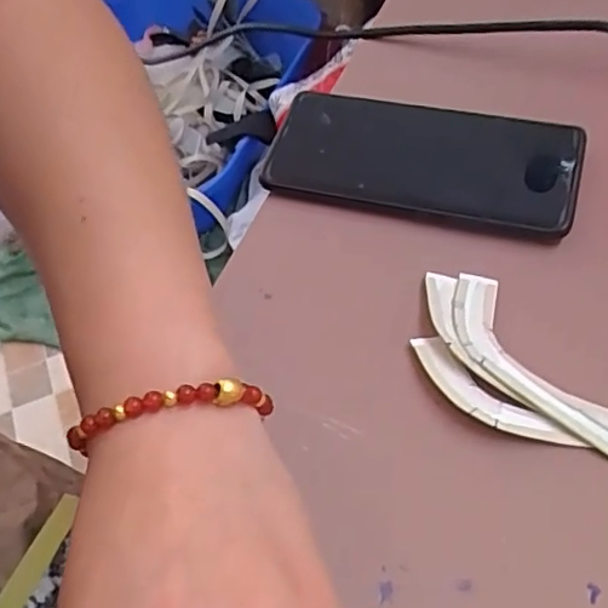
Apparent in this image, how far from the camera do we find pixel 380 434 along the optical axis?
29.3 cm

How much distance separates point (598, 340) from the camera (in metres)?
0.311

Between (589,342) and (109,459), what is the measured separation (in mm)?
221

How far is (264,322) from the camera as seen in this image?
33.7 cm

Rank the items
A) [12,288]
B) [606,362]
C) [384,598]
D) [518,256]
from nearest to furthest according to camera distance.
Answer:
1. [384,598]
2. [606,362]
3. [518,256]
4. [12,288]

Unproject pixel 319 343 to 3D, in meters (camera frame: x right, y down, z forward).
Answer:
(0.007, 0.019, 0.327)

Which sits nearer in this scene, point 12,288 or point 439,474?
point 439,474

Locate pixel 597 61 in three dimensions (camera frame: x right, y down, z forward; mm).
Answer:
(169, -140, 397)

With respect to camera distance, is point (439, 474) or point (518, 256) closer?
point (439, 474)

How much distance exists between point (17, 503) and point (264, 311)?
162 millimetres

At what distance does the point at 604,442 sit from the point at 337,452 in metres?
0.112

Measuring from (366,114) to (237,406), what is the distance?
233 millimetres

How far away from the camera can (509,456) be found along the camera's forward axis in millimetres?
281

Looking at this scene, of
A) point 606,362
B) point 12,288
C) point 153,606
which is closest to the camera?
point 153,606

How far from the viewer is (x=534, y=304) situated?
0.328 meters

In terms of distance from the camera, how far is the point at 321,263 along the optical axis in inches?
13.69

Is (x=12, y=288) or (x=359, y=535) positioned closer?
(x=359, y=535)

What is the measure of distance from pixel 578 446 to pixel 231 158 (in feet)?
3.073

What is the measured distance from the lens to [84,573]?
0.174m

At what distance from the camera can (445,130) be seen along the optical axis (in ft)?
1.235

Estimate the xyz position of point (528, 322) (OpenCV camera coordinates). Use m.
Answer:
(0.107, 0.009, 0.322)

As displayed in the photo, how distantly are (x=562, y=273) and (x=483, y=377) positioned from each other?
0.079 m

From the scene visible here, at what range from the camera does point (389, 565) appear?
263mm
